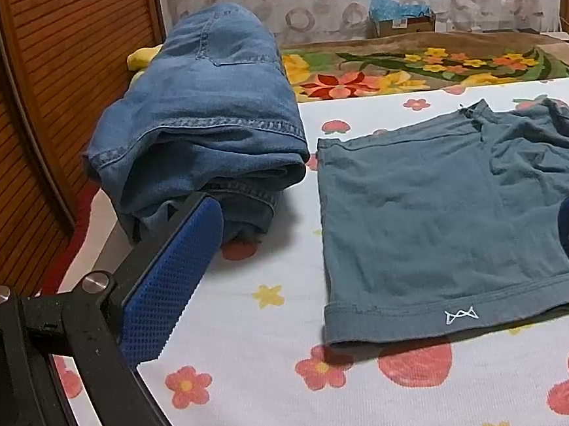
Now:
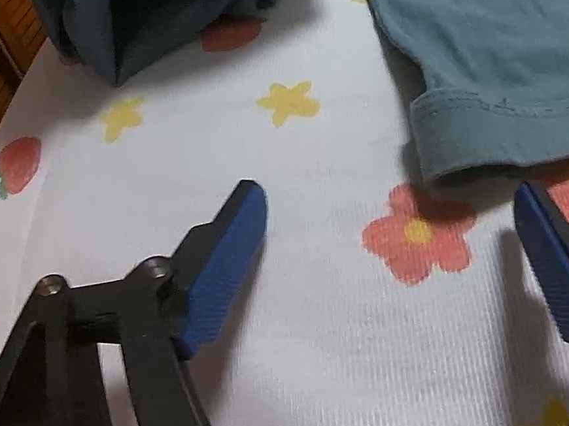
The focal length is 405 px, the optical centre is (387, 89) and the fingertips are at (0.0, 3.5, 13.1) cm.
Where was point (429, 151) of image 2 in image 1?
[327, 331]
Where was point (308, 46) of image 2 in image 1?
[283, 262]
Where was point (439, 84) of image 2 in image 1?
[336, 299]
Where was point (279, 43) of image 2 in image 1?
[267, 259]
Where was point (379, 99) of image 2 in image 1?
[317, 298]
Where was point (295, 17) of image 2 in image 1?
[278, 242]
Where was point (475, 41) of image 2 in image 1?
[376, 267]
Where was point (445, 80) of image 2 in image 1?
[340, 296]
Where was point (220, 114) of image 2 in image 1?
[231, 298]
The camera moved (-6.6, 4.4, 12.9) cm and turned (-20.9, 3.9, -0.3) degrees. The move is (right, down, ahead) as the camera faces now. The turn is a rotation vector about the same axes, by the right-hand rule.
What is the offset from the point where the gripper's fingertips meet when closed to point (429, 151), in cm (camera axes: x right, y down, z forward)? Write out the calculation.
Same point in image 1: (327, 331)
Lens distortion: too large to triangulate
Depth ≈ 12.2 cm
Right of the camera = (x − centre x) × depth ÷ focal length = (429 − 387) × 12.2 ÷ 405 = 1.3 cm
Down from the camera = (y − centre y) × depth ÷ focal length = (151 − 89) × 12.2 ÷ 405 = 1.9 cm
From the fingertips = (right, down, depth) − fingertips = (1.3, 1.9, 12.2) − (0.0, 3.5, 13.1) = (1.3, -1.6, -0.9) cm
Is that point where the fingertips would close? maybe
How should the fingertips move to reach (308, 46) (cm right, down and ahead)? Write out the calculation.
Same point in image 1: (283, 262)
Lens distortion: too large to triangulate
Depth ≈ 17.7 cm
Right of the camera = (x − centre x) × depth ÷ focal length = (308 − 387) × 17.7 ÷ 405 = -3.5 cm
Down from the camera = (y − centre y) × depth ÷ focal length = (46 − 89) × 17.7 ÷ 405 = -1.9 cm
From the fingertips = (right, down, depth) − fingertips = (-3.5, -1.9, 17.7) − (0.0, 3.5, 13.1) = (-3.5, -5.4, 4.6) cm
Is that point where the fingertips would close? no
